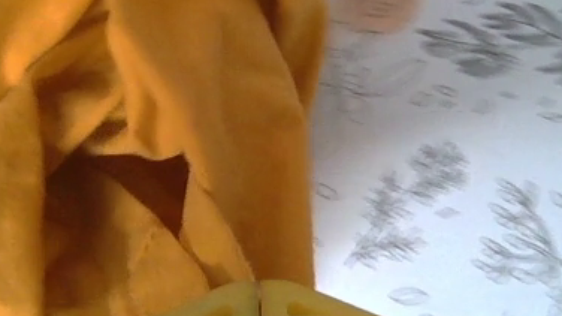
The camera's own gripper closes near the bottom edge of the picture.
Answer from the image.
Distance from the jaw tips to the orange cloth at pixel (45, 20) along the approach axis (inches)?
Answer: about 3.6 in
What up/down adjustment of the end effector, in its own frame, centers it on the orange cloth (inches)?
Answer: up 0.7 in
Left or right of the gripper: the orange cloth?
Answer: left
